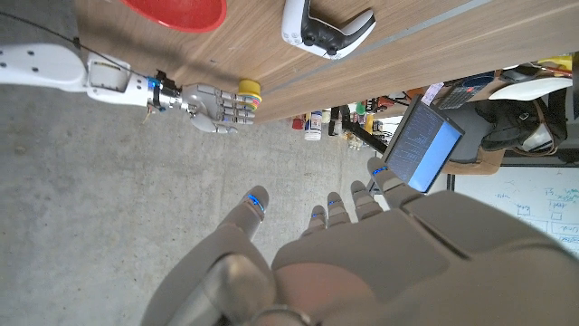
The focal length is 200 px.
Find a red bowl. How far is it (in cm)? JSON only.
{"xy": [194, 16], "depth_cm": 33.8}
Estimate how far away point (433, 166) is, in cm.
106.0
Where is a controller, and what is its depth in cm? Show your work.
Location: (308, 33)
Edge pixels: (282, 23), (365, 37)
Size in pixels = sqrt((365 - 282)**2 + (37 - 23)**2) = 84 px
Real size ~ 14.9 cm
Depth = focal length * real size / size in pixels = 200 * 14.9 / 84 = 35.5 cm
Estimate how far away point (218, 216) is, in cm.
109.4
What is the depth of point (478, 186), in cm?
161.4
